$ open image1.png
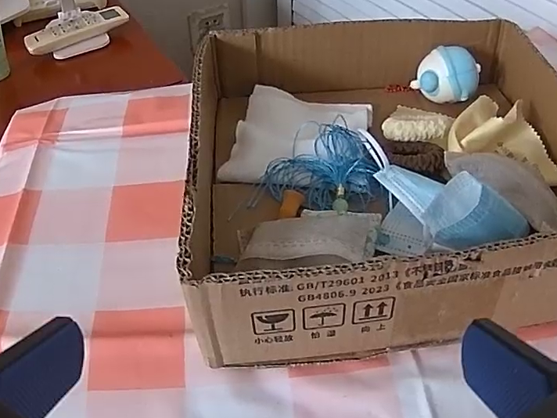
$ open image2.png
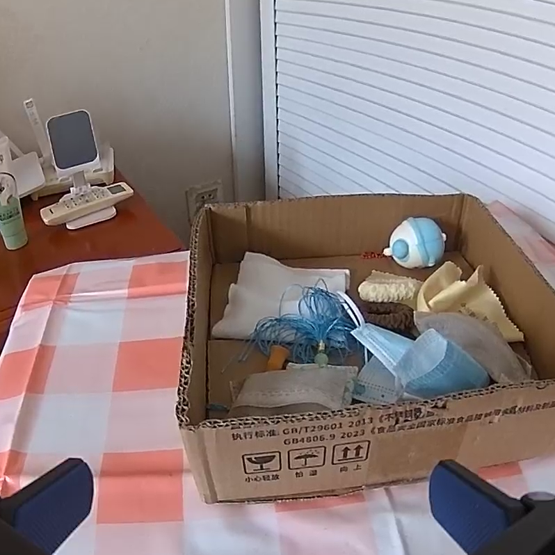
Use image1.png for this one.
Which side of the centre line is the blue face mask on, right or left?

Right

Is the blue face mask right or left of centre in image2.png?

Right

